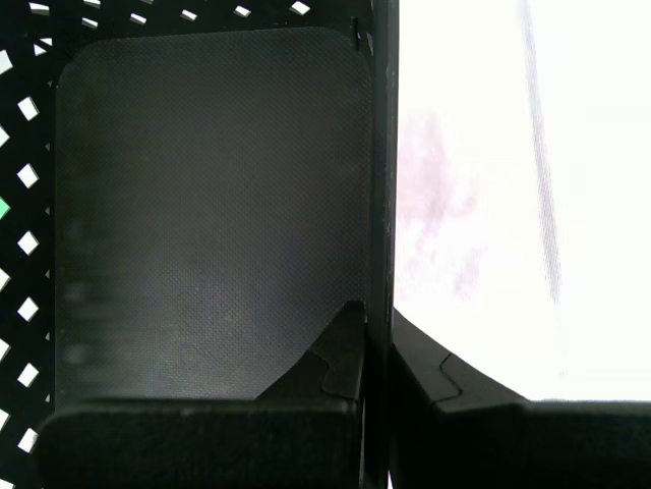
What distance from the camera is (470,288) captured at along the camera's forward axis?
263 mm

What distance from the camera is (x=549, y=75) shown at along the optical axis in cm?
27.0

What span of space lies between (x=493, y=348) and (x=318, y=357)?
0.721 feet

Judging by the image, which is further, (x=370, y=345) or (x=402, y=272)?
(x=402, y=272)

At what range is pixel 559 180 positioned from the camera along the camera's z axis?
0.262m

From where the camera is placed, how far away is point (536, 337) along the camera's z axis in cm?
25.3

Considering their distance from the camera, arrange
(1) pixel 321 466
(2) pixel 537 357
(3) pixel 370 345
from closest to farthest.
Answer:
(1) pixel 321 466
(3) pixel 370 345
(2) pixel 537 357

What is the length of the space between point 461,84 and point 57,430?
0.300 meters

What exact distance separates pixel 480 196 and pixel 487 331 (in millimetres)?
91

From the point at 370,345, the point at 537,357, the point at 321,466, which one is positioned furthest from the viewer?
the point at 537,357

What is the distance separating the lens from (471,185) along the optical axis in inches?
10.65

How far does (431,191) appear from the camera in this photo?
0.274 m

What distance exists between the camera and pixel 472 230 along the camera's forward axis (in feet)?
0.878

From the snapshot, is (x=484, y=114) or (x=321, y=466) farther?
(x=484, y=114)

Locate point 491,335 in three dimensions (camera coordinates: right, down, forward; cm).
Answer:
(10.5, 5.8, 25.8)

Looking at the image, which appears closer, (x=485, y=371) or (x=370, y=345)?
(x=370, y=345)

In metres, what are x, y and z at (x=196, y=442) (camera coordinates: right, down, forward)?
(-0.012, 0.018, 0.035)

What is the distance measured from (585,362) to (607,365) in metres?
0.013

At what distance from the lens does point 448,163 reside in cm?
27.4

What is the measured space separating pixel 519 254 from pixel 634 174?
0.091 meters

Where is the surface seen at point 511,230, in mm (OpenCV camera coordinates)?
(121, -11, 264)

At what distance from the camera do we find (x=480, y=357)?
0.257m

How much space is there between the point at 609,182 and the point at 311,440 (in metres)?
0.296
